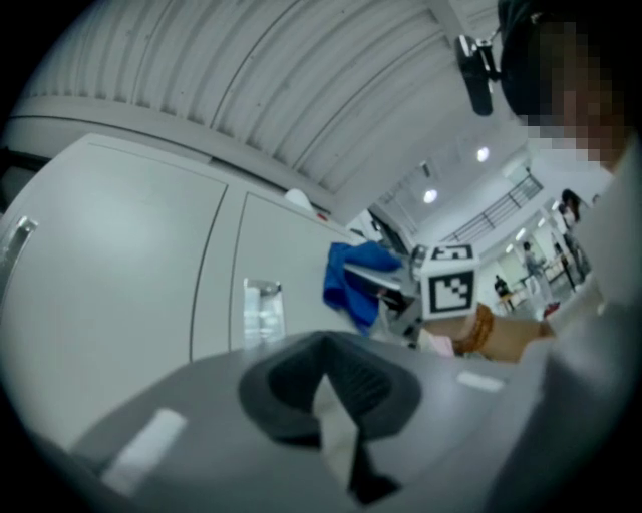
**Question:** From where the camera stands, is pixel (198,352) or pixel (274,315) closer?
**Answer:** Pixel (198,352) is the nearer one.

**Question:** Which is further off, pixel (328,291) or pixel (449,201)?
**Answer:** Pixel (449,201), I'd say.

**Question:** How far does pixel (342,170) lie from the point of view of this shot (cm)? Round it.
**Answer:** Roughly 132 centimetres from the viewpoint.

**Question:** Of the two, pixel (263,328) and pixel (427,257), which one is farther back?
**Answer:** Pixel (427,257) lies farther out.

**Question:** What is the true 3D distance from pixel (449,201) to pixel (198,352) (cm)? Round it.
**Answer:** 600 centimetres

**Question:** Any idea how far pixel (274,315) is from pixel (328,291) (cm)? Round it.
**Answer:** Looks like 9 centimetres.

